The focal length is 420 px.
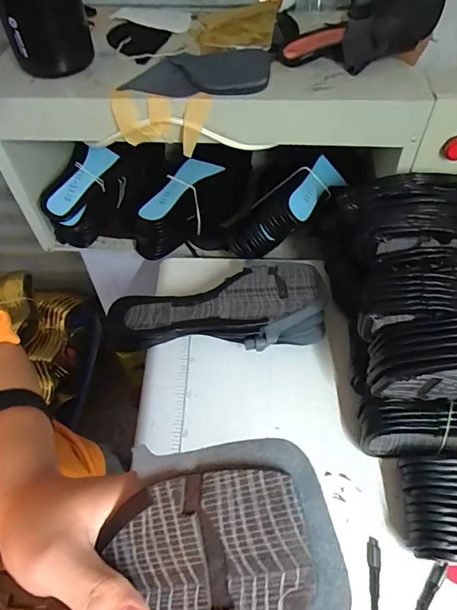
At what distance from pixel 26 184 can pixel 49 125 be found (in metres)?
0.142

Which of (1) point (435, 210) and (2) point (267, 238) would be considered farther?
(2) point (267, 238)

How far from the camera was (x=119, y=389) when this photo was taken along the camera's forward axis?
123.3 cm

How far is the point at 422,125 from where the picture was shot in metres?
0.516

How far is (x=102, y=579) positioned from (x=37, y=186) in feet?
2.062

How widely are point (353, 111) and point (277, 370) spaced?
0.332 m

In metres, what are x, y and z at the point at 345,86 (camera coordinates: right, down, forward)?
(0.145, -0.270, 0.522)

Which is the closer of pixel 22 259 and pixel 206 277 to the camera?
pixel 206 277

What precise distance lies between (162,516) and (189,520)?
0.017 m

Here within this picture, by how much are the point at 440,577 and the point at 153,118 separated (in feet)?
1.974

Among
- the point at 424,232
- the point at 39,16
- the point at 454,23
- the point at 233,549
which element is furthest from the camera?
the point at 454,23

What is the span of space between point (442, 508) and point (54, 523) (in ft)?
1.198

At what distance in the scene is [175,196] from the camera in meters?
0.674

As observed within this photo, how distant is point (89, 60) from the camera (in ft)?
1.883

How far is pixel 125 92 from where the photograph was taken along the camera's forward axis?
0.529 meters

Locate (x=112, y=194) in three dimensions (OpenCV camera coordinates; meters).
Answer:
(-0.193, -0.185, 0.704)

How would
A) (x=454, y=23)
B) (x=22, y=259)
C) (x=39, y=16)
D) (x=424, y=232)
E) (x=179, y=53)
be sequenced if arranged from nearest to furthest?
1. (x=424, y=232)
2. (x=39, y=16)
3. (x=179, y=53)
4. (x=454, y=23)
5. (x=22, y=259)

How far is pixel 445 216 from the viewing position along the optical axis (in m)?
0.481

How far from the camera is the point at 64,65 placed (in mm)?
557

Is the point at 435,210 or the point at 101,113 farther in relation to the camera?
the point at 101,113

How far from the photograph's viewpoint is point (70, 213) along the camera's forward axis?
651 mm

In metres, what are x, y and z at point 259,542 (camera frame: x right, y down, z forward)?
(0.014, 0.110, 0.196)

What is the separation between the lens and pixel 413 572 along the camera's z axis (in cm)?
42.1
